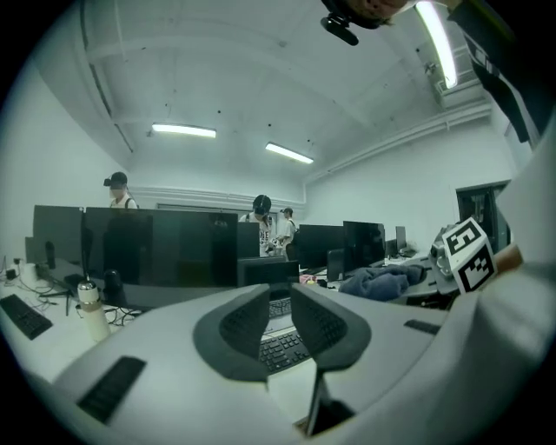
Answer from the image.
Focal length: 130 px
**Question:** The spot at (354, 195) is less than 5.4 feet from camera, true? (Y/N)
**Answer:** N

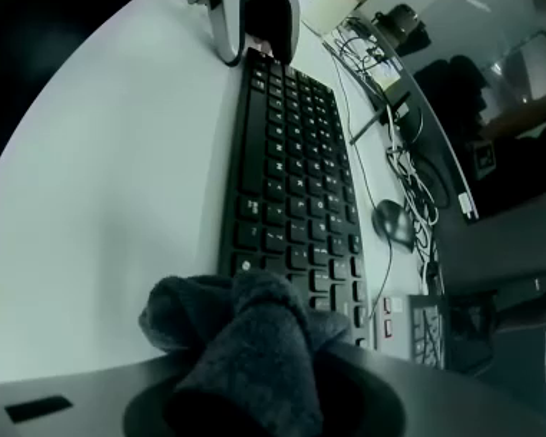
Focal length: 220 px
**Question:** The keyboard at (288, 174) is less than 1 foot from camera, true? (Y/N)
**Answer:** Y

